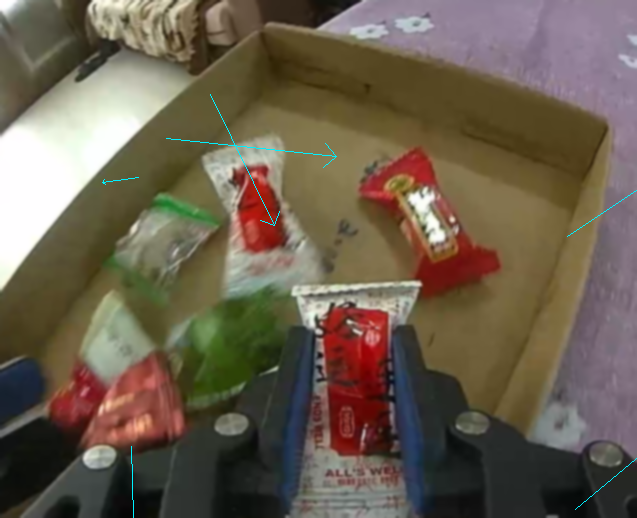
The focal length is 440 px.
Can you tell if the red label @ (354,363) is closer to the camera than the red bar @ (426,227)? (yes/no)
yes
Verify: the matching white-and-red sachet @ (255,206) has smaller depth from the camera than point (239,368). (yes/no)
no
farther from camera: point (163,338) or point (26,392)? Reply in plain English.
Point (163,338) is further.
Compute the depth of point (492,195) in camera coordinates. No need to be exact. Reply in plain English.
It's 19 centimeters away.
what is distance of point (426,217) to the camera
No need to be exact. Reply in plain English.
Roughly 16 centimeters.
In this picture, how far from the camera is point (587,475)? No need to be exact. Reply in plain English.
About 6 centimeters.
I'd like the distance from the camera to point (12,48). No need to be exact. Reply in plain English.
The depth is 198 centimeters.
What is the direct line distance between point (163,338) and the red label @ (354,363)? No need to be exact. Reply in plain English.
roughly 10 centimeters
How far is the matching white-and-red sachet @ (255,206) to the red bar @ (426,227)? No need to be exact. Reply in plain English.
About 7 centimeters.
